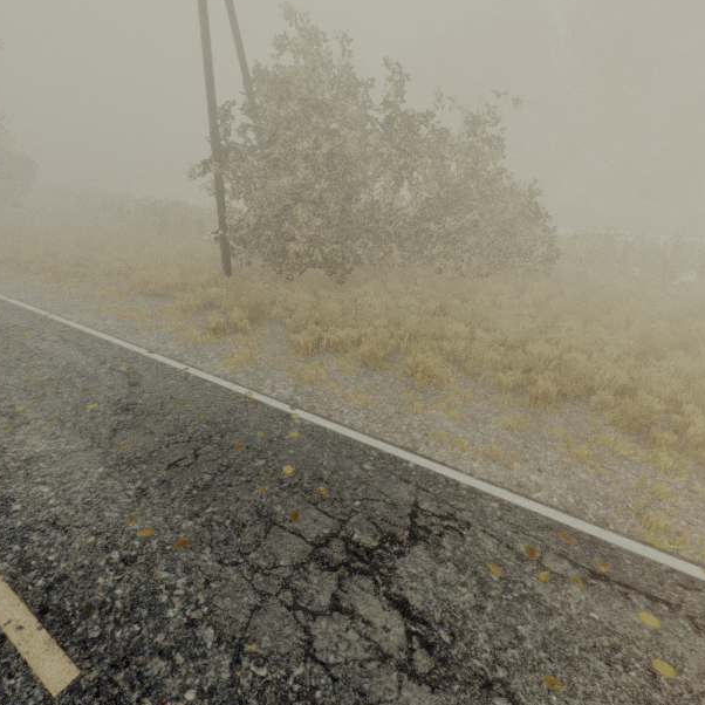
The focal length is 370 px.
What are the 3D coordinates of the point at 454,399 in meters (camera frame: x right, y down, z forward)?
(1.80, 0.83, 6.49)

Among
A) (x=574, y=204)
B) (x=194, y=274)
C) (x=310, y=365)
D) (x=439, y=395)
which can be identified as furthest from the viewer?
(x=574, y=204)

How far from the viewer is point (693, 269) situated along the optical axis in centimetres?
1617

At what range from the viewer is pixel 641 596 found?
3.32 meters

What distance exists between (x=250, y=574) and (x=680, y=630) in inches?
147

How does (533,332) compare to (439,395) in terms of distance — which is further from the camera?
(533,332)

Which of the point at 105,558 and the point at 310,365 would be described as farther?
the point at 310,365

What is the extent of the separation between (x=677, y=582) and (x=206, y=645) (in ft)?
14.0

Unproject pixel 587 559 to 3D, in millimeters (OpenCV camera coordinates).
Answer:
(2349, 2065, 3662)

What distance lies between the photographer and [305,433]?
5.42 m

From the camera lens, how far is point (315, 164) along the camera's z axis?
1011cm

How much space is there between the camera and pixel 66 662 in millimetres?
2813

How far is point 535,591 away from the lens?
131 inches

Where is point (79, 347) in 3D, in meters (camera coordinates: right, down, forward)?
(-5.66, -0.11, 7.91)

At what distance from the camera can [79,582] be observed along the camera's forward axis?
336cm

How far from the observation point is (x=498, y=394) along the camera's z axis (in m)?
6.79

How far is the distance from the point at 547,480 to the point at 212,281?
11.5 meters

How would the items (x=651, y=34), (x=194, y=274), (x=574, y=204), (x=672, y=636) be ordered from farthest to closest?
(x=574, y=204)
(x=651, y=34)
(x=194, y=274)
(x=672, y=636)

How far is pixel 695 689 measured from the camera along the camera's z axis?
2685 millimetres

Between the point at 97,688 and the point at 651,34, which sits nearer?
the point at 97,688

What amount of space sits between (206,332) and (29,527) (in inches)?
229
